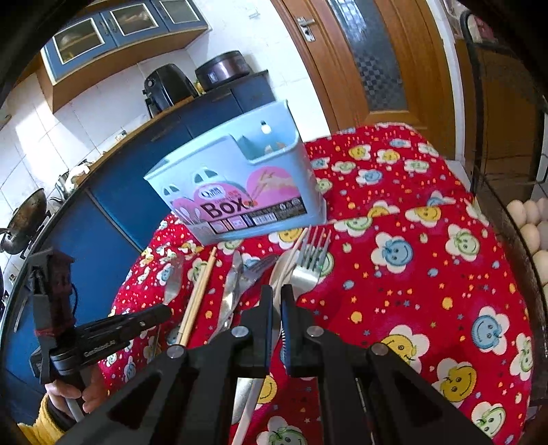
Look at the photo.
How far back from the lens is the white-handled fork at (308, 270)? It's about 18.9 cm away.
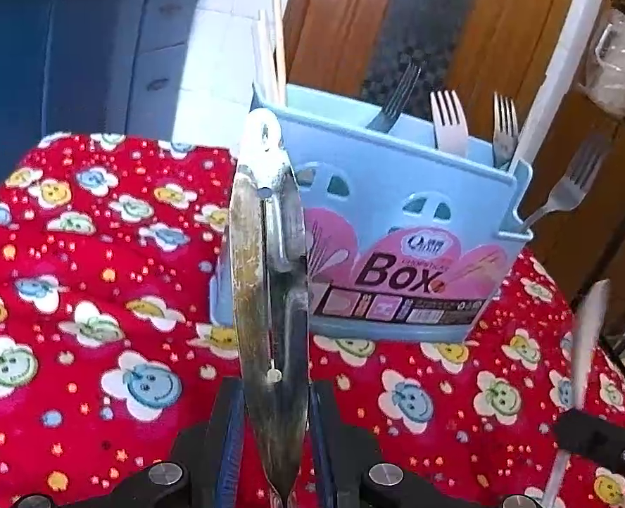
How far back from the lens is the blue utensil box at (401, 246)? It's about 23.1 cm away.
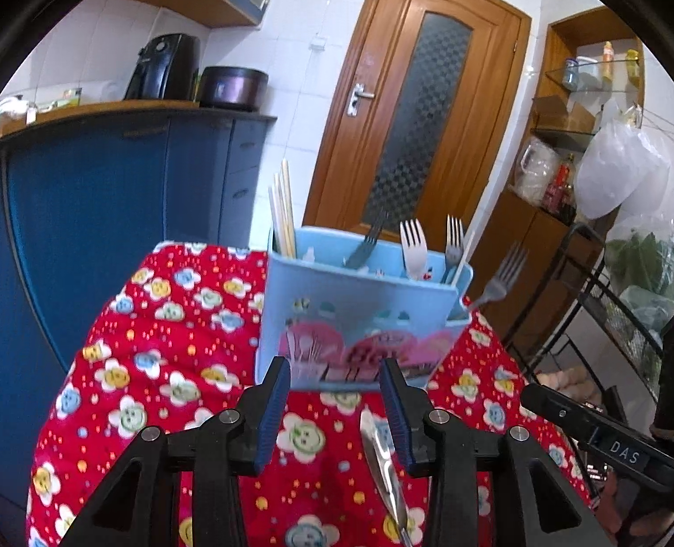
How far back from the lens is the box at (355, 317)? It's about 19.5 cm away.
